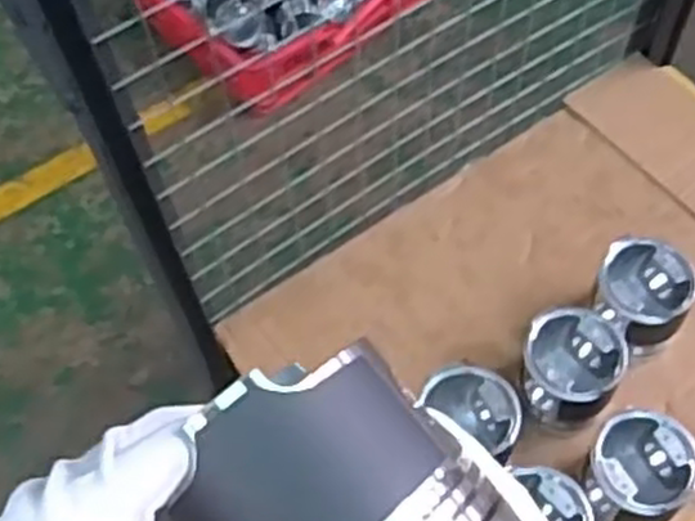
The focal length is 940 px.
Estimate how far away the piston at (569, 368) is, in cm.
95.5
